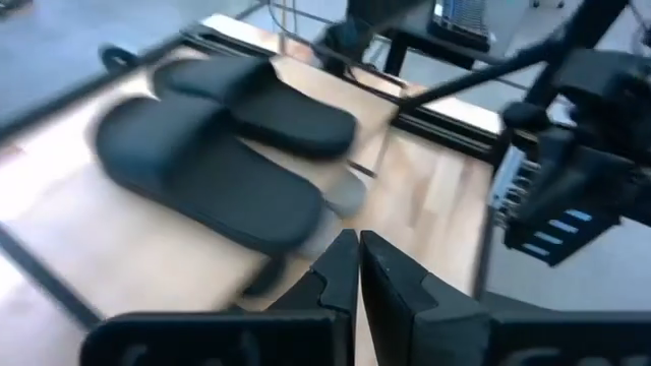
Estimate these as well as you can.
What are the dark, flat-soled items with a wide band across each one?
A pair of slide sandals
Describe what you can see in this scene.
A tilted, blurry view looks over a light wooden surface with a pair of dark slide sandals lying on it. Black gripper fingers show at the bottom edge, and other dark robotic equipment is on the right. Black bars and cables run around the surface, with a grey floor beyond.
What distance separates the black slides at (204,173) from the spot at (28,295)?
That's roughly 0.268 m.
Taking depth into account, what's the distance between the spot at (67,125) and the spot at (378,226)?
Approximately 0.534 m.
